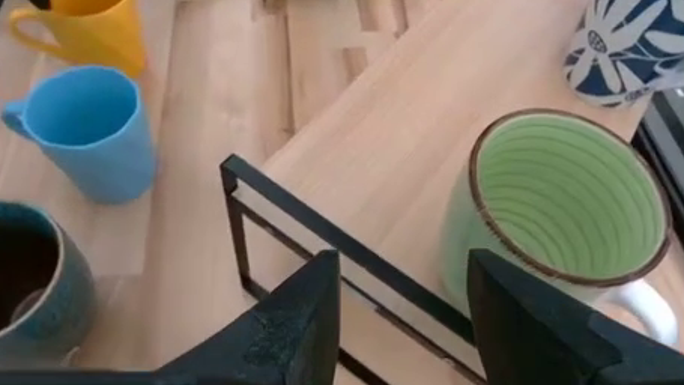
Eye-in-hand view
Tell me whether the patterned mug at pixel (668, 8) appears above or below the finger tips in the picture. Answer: above
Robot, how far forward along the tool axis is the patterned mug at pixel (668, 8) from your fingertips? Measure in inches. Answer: approximately 8.9 in
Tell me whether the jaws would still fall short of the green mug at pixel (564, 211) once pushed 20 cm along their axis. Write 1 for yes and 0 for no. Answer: 0
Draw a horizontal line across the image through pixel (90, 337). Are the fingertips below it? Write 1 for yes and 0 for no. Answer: 0
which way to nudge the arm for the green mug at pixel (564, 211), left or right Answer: right
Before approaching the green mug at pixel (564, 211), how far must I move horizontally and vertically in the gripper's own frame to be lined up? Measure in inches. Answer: right by 3.7 in, down by 1.9 in
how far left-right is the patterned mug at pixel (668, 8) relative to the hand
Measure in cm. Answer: right by 18.1 cm
